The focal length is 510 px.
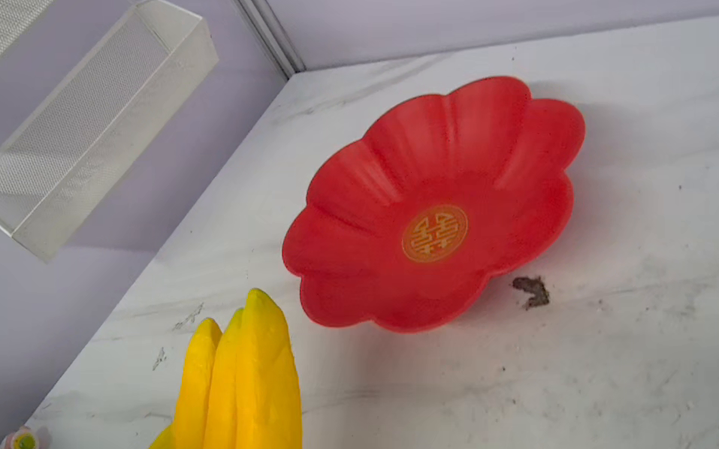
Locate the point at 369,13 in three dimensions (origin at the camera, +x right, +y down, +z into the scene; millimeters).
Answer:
(7, -264, 716)

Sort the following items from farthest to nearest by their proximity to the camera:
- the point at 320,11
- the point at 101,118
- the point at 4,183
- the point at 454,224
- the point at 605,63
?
the point at 320,11 > the point at 101,118 > the point at 4,183 > the point at 605,63 > the point at 454,224

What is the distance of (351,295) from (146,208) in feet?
1.466

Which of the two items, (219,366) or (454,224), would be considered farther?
(454,224)

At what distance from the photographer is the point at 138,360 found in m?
0.557

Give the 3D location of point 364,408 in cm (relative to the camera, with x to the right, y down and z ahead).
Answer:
(0.1, 13.1, 37.8)

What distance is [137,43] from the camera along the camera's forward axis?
667mm

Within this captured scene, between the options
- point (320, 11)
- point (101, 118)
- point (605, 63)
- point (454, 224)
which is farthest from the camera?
point (320, 11)

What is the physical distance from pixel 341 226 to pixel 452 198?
10.5 centimetres

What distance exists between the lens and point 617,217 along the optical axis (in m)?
0.389

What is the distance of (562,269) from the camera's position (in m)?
0.382

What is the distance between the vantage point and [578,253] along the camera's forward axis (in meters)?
0.384

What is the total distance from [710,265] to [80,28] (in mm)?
699

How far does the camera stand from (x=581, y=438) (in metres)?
0.303

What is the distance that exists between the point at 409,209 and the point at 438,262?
0.249 feet

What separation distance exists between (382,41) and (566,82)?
0.306 m

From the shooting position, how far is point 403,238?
47.1cm

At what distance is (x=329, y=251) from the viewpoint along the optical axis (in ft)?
1.548

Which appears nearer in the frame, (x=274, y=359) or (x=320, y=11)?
(x=274, y=359)

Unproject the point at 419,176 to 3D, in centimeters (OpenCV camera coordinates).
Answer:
(5.4, -4.1, 50.8)

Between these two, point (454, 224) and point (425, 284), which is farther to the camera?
point (454, 224)

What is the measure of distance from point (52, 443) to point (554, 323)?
552 mm

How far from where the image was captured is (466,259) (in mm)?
420
